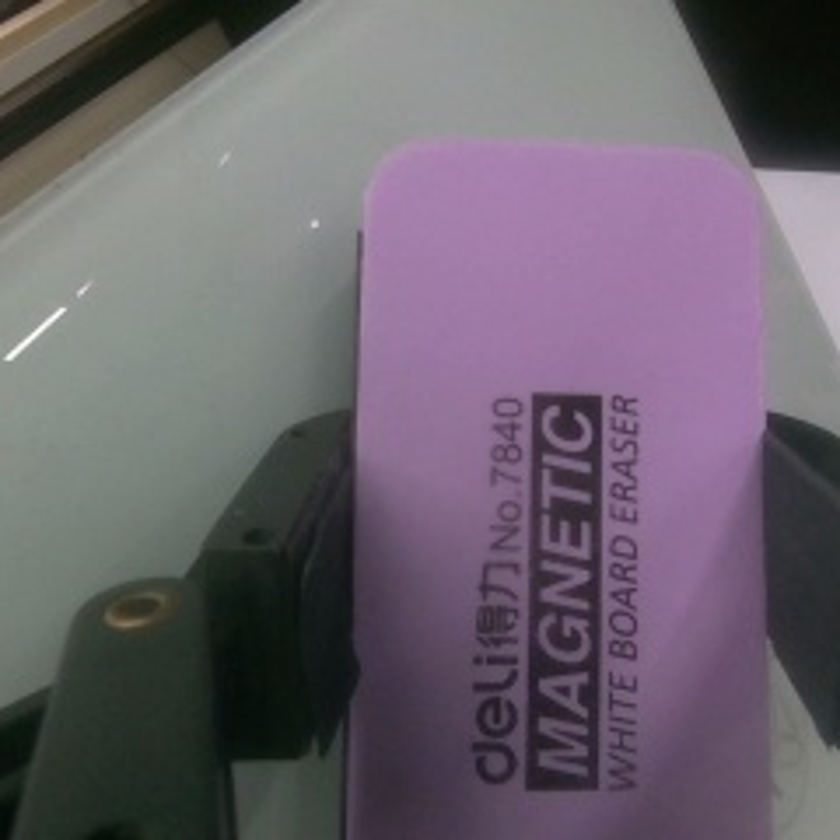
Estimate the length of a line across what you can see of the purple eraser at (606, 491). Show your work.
True size ≈ 4.2 cm
Opposite edges: (358, 491), (757, 491)
Size in pixels = 757 - 358 = 399 px
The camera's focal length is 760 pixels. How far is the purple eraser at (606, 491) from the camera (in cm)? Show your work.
Depth = focal length × true size / size in pixels = 760 × 4.2 / 399 = 8.0 cm
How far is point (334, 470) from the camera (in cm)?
8.0
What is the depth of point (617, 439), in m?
0.080
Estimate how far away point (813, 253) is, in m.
0.457
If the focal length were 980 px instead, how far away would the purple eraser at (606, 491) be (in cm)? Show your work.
Depth = focal length × true size / size in pixels = 980 × 4.2 / 399 = 10.3 cm
